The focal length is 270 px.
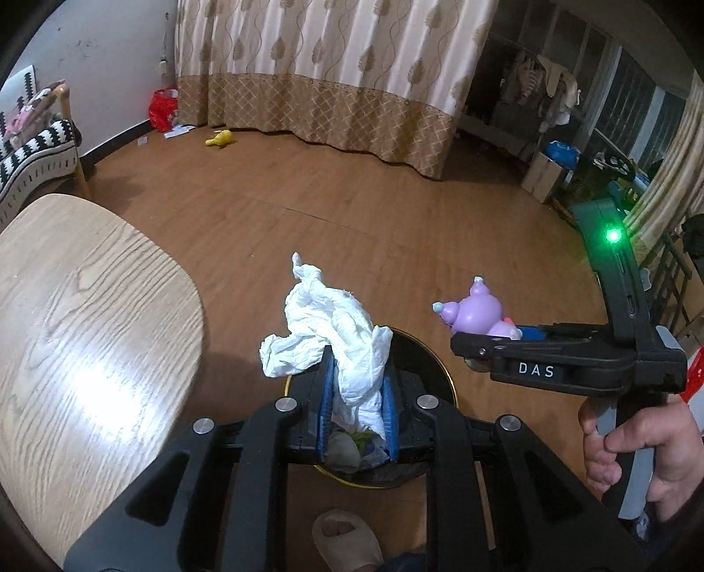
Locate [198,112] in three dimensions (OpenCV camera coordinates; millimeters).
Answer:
(-1100, -1220, 1393)

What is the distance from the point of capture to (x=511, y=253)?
113.4 cm

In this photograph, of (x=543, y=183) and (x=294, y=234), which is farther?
(x=543, y=183)

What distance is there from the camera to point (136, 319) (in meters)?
0.140

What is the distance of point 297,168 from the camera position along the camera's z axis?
121.4 centimetres

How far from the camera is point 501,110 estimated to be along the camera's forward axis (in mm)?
1852

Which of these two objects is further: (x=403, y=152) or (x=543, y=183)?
(x=543, y=183)

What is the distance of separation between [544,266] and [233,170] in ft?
5.357

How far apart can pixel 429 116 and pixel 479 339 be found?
56.62 inches

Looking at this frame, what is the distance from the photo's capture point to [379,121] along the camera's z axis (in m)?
1.321

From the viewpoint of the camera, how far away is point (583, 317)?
96.1 cm

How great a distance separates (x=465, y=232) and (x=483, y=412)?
80.9 centimetres

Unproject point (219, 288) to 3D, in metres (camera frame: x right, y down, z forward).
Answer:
(-0.370, 0.012, 0.683)

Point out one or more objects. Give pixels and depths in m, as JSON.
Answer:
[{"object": "black bin", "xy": [440, 374], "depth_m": 0.383}]

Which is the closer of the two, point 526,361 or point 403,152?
point 526,361

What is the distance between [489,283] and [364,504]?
0.855 metres

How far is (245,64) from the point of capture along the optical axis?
1135mm

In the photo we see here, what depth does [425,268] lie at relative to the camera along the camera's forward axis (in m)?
0.912
